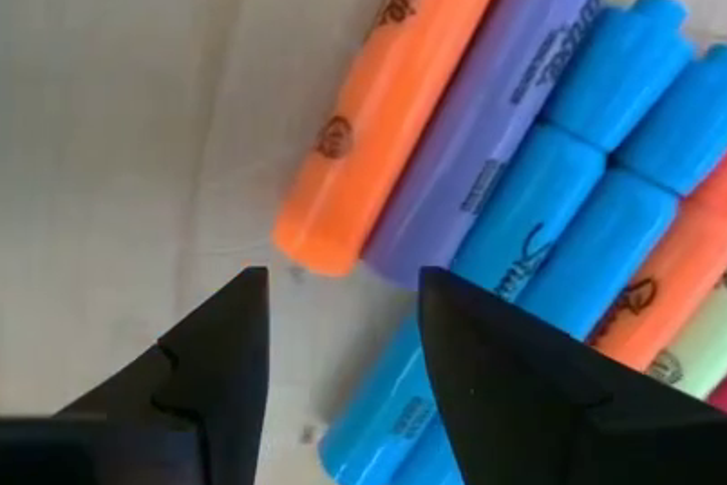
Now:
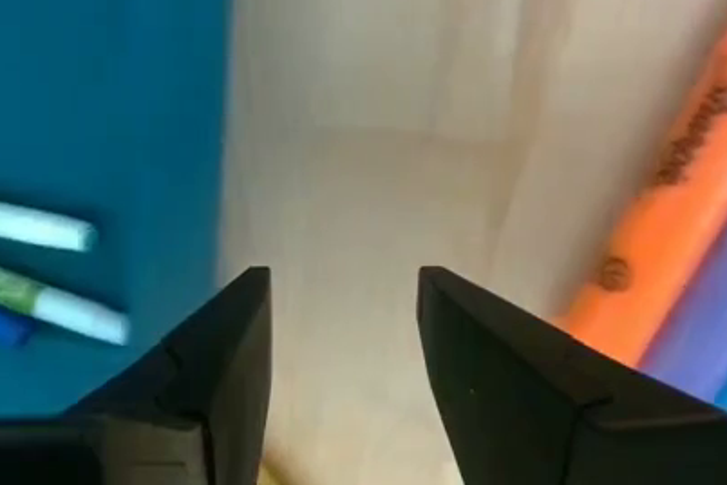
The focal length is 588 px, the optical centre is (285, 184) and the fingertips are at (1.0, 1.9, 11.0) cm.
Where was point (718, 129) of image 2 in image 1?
out of view
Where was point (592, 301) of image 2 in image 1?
[315, 172]
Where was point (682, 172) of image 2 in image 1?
[411, 5]
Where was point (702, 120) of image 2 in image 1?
out of view
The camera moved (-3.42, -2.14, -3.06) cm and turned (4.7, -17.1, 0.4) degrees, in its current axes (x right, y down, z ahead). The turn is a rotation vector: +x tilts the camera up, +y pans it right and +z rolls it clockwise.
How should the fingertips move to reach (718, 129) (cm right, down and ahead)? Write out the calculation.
Match in image 1: out of view, so can't triangulate
Estimated depth: about 12.1 cm
Right of the camera: about 9.1 cm
Down from the camera: about -1.2 cm
From the fingertips = (right, down, depth) - fingertips = (9.1, -1.2, 12.1) - (1.0, 1.9, 11.0) = (8.1, -3.1, 1.1) cm
Between the fingers? no
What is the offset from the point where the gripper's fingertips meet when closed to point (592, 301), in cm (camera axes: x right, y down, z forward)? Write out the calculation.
Match in image 1: (315, 172)
Lens distortion: small
With the camera's turn undone = (315, 172) rotated by (-4.7, 17.1, -0.4) degrees = (500, 221)
Shift in x = 500 - 592 = -92 px
Pixels from centre = 500 - 285 = 215 px
Depth = (focal length * move right - pixels from centre * move ahead) / shift = (588 * (-3.42) - 215 * (-3.06)) / (-92) = (-2010.96 - (-657.9)) / (-92) = -1353.06 / (-92) = 14.7 cm
Right of the camera = (x - centre x) * depth / focal length = (592 - 285) * 14.7 / 588 = 7.7 cm
Down from the camera = (y - centre y) * depth / focal length = (301 - 184) * 14.7 / 588 = 2.9 cm
From the fingertips = (right, down, depth) - fingertips = (7.7, 2.9, 14.7) - (1.0, 1.9, 11.0) = (6.7, 1.0, 3.7) cm
Between the fingers? no
